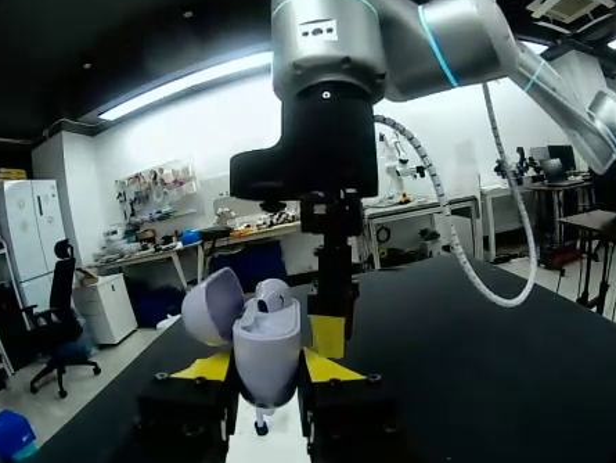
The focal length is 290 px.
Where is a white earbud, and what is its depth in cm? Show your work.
Location: (272, 293)
Opposite edges: (255, 299), (288, 291)
Apparent size = √((288 − 255)² + (299 − 291)²) = 34 px
Physical size ≈ 1.4 cm
Depth = focal length × physical size / apparent size = 290 × 1.4 / 34 = 11.9 cm
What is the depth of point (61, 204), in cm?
287.1
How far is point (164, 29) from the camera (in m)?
2.47
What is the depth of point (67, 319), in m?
1.79
